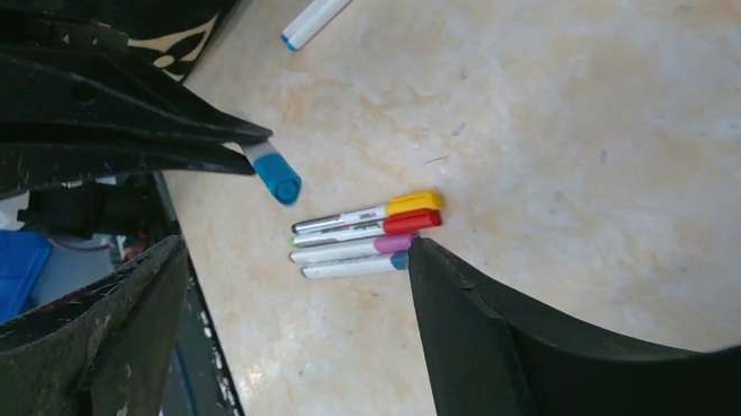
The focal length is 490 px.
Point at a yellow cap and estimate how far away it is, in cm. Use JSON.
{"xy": [425, 200], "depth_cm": 32.6}
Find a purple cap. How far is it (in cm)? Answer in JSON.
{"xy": [389, 243], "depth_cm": 34.2}
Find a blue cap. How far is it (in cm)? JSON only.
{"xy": [276, 172], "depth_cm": 18.7}
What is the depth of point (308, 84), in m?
0.44
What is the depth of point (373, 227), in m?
0.35
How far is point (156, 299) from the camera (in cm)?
11.5
